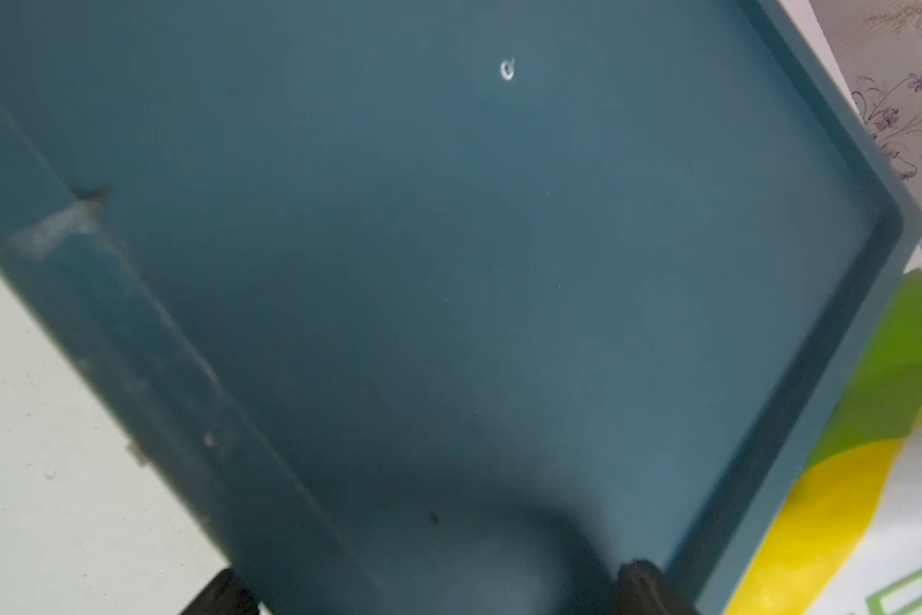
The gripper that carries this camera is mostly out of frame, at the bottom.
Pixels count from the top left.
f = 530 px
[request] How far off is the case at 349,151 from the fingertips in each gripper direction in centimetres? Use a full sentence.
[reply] Getting the fingertips onto the case at 349,151 requires moving 1.7 centimeters to the left, 6.5 centimeters up and 3.5 centimeters forward.
